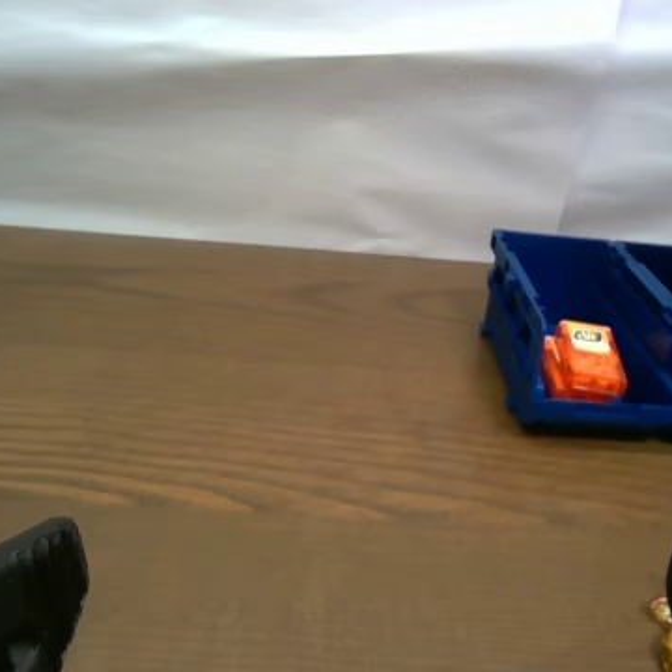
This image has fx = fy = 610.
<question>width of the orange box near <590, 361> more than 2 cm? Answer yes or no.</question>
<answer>Yes.</answer>
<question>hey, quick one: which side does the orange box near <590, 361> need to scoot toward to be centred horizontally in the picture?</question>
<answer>Left.</answer>
